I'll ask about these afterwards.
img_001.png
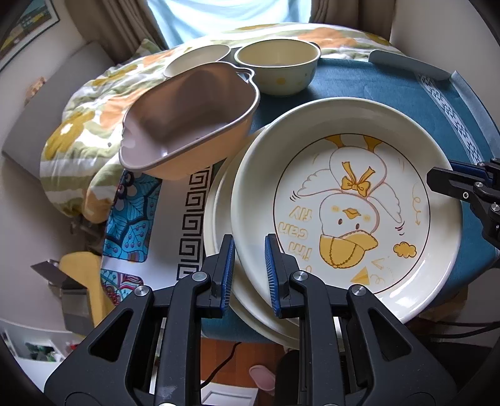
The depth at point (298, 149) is 15.8 centimetres.
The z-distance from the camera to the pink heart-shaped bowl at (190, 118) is 23.9 centimetres.
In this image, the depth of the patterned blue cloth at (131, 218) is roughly 19.0 centimetres.
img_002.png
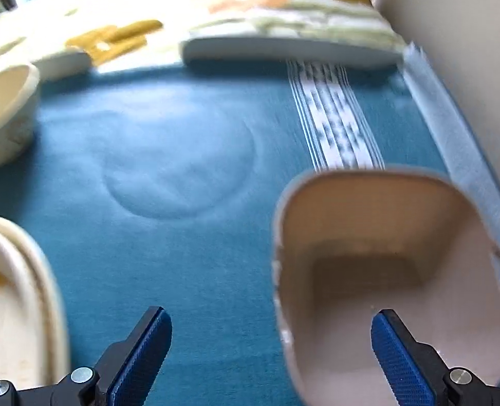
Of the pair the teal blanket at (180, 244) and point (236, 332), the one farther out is the teal blanket at (180, 244).
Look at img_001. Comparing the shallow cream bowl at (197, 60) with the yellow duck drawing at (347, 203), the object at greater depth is the shallow cream bowl.
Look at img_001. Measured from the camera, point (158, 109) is 21.8 centimetres away.
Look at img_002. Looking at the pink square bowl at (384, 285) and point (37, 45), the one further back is point (37, 45).
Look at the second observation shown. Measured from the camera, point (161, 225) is 22.2 centimetres away.
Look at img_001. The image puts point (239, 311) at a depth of 10.1 centimetres.
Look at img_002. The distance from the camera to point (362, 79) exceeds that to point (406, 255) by 12.1 centimetres.
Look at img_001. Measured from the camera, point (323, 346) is 4.1 centimetres away.
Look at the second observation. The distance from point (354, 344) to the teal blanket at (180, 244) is 13.7 centimetres.
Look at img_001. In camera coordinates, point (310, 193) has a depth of 14.6 centimetres.
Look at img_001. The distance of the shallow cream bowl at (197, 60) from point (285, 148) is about 25.7 centimetres.
